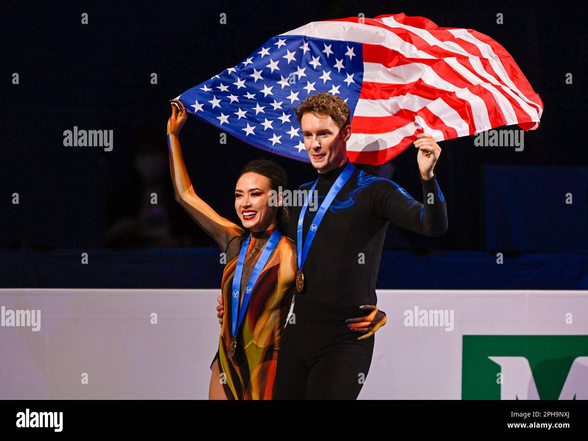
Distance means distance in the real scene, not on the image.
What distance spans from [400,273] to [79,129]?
2429mm

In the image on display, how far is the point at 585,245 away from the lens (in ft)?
13.6

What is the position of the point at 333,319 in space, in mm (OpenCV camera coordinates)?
(233, 588, 3463)

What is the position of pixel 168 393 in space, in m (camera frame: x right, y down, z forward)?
(-0.85, 1.18, 3.95)

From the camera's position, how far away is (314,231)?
3588 millimetres

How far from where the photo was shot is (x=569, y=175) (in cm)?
414

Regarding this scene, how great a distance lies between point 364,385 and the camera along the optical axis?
13.0 ft

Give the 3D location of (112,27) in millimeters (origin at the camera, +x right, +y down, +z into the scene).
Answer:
(-1256, -1334, 4025)

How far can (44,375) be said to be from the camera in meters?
3.95

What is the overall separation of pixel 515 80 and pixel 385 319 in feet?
5.81

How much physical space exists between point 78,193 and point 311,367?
2006mm

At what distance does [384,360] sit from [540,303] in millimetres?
1156

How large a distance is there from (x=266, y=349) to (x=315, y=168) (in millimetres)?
1215

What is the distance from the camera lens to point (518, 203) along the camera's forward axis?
4.10 m

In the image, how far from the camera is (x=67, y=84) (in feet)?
13.2

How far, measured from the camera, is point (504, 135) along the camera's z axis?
409cm

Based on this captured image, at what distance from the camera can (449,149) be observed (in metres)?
4.12
